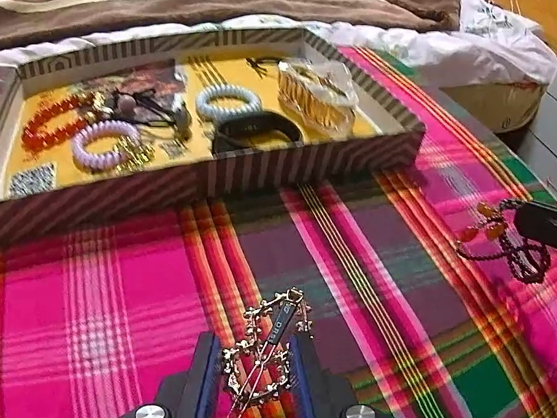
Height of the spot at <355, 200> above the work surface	0.000 m.
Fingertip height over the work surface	0.044 m.
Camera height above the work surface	0.166 m.
